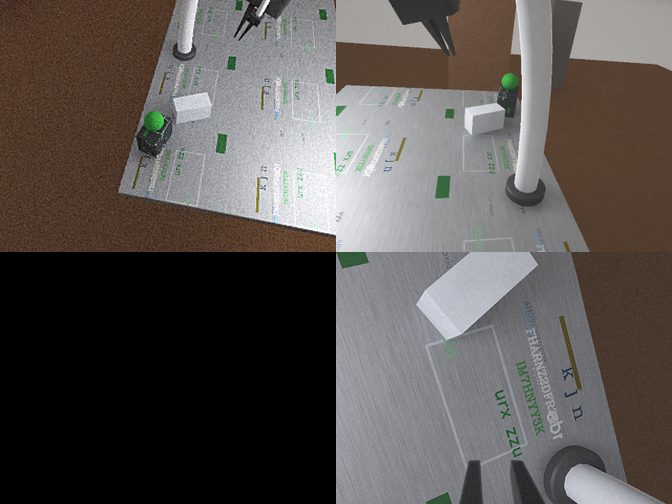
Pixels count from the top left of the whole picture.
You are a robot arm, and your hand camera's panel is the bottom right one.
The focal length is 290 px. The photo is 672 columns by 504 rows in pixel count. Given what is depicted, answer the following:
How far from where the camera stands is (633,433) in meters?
1.64

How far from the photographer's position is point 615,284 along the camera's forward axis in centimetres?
154.9

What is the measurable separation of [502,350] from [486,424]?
96 millimetres

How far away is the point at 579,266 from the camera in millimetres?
1460

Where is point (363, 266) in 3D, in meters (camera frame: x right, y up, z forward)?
(-0.152, 0.121, 0.306)

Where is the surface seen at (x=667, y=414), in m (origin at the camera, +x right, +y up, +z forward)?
(0.886, -0.203, 1.727)

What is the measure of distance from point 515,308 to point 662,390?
1.58 m

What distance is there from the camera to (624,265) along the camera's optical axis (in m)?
1.57

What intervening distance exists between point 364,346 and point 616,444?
374 mm

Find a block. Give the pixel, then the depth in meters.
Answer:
(475, 284), 0.288 meters

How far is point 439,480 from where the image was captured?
1.145 feet

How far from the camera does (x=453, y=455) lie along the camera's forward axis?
35.5 cm

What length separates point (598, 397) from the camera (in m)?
0.44

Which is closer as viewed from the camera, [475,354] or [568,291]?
[475,354]

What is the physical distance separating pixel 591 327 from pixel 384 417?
4.394 feet

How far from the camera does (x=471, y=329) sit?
358 millimetres
